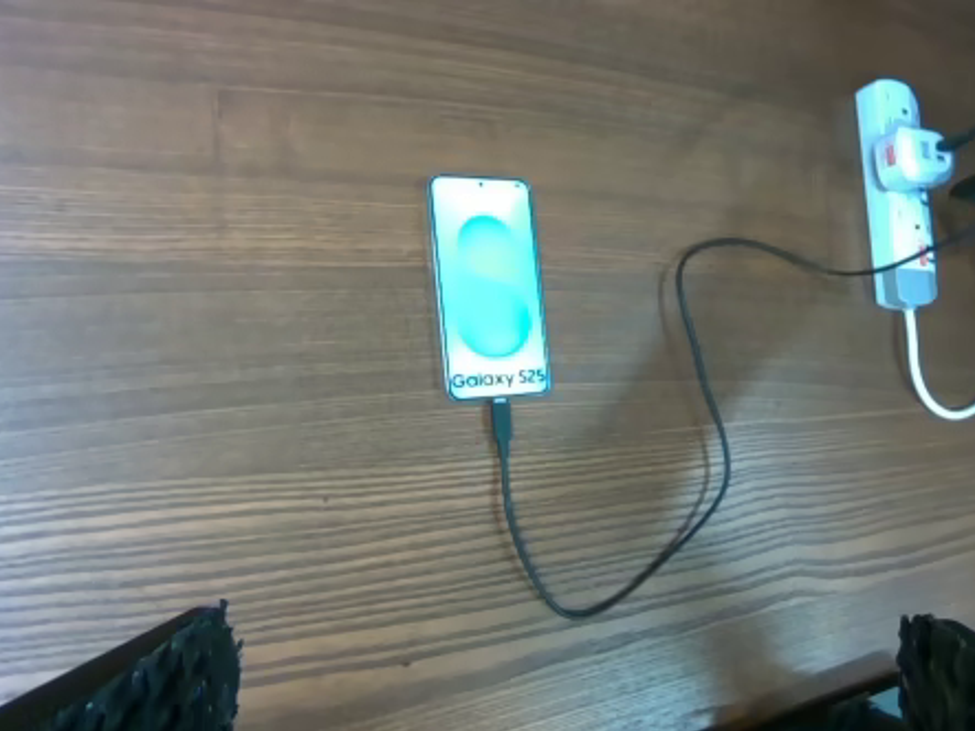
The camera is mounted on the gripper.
How wide do my fingers need to spread to hold the rectangular phone? (in inches)

It measures about 2.8 in.

wondering how long the rectangular phone is
(in inches)

It comes to about 5.6 in.

